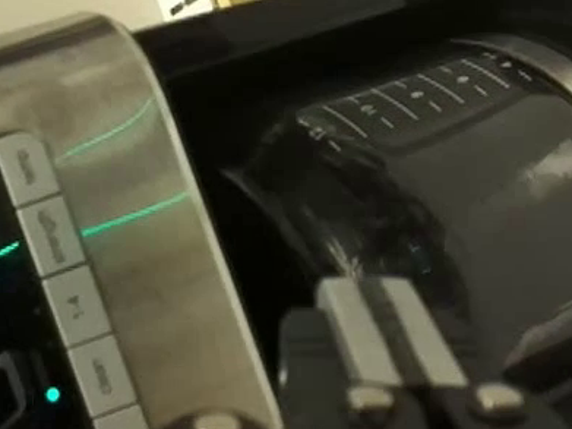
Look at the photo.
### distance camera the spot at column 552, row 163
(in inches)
About 13.2in

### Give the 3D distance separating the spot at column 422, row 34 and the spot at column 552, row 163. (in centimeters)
About 7.8cm

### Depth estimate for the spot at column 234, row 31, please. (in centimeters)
About 34.8cm

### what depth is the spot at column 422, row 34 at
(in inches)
About 15.2in

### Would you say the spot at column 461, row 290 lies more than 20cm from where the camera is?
Yep

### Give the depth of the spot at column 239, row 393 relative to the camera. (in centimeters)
About 24.4cm

